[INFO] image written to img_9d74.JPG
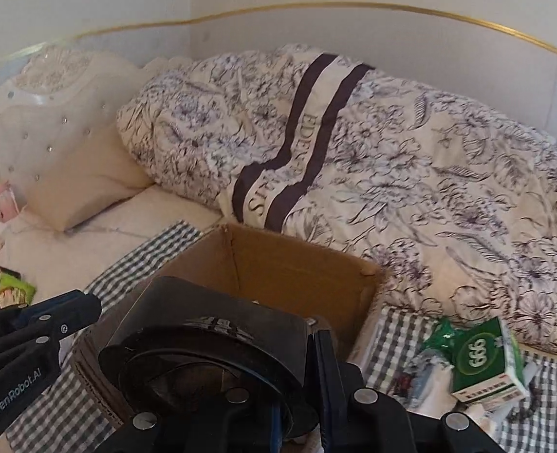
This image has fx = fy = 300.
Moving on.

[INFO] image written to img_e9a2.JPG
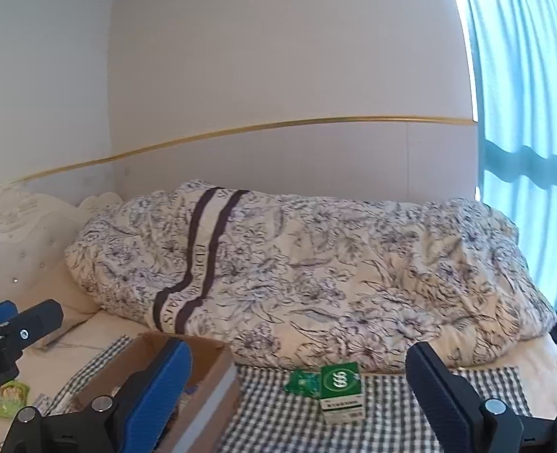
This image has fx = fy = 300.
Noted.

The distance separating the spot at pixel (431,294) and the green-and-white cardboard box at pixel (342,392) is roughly 33.4 cm.
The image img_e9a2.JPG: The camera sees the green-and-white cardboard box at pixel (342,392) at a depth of 45.7 cm.
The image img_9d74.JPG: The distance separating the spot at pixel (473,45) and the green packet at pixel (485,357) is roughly 107.6 cm.
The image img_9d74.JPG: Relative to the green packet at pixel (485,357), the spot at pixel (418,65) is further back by 66.9 cm.
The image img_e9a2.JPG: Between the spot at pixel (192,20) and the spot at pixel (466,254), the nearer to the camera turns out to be the spot at pixel (466,254).
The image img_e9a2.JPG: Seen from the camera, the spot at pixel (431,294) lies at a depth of 63.1 cm.
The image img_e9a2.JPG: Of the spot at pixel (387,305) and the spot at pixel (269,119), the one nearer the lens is the spot at pixel (387,305).
